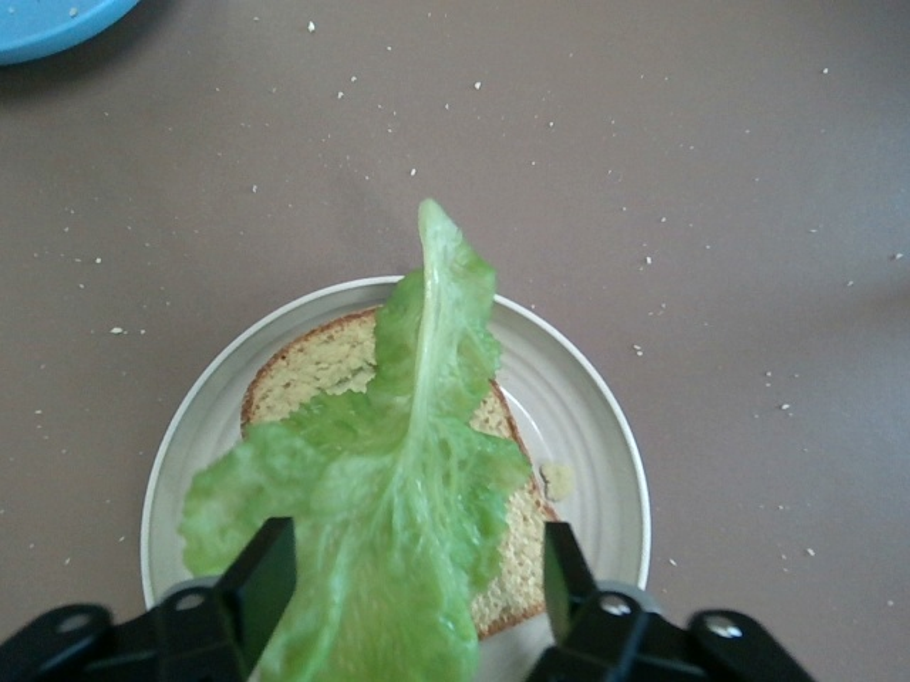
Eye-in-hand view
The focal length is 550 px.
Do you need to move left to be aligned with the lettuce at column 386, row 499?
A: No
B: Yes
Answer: B: Yes
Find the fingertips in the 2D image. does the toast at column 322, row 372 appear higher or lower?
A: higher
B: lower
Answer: A: higher
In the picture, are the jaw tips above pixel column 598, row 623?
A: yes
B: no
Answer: A: yes
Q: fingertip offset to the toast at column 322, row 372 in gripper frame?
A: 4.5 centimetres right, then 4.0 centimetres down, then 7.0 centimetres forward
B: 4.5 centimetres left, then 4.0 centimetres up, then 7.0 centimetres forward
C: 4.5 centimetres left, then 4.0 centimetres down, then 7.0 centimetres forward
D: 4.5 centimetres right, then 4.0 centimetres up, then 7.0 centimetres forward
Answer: B: 4.5 centimetres left, then 4.0 centimetres up, then 7.0 centimetres forward
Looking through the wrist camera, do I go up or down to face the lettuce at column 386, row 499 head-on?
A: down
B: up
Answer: B: up
